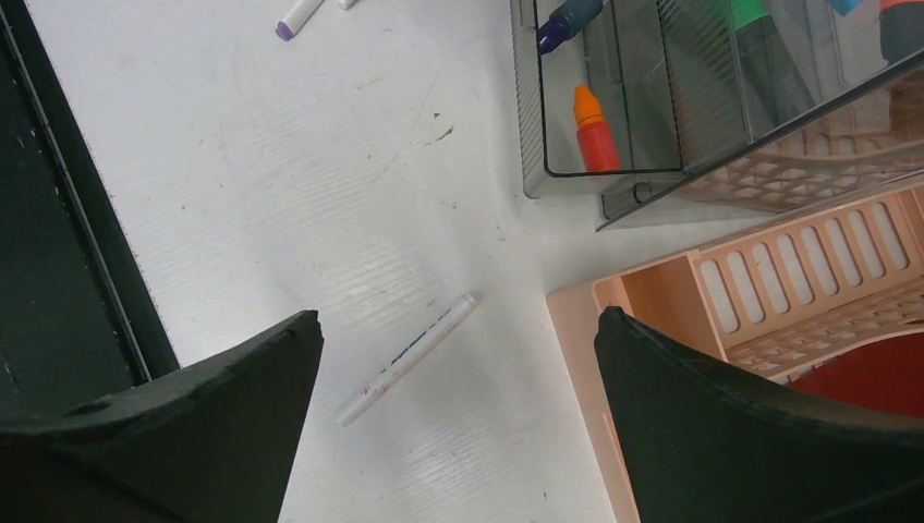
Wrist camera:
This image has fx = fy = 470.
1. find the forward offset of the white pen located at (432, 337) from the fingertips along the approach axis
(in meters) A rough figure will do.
Approximately 0.09m.
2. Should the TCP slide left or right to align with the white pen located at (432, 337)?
Left.
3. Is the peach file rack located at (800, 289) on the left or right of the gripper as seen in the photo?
Right.
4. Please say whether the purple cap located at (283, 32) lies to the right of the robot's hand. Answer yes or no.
No.
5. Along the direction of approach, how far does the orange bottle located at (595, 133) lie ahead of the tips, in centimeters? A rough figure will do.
Approximately 16cm.
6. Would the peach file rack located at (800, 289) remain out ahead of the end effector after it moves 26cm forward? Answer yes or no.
No.
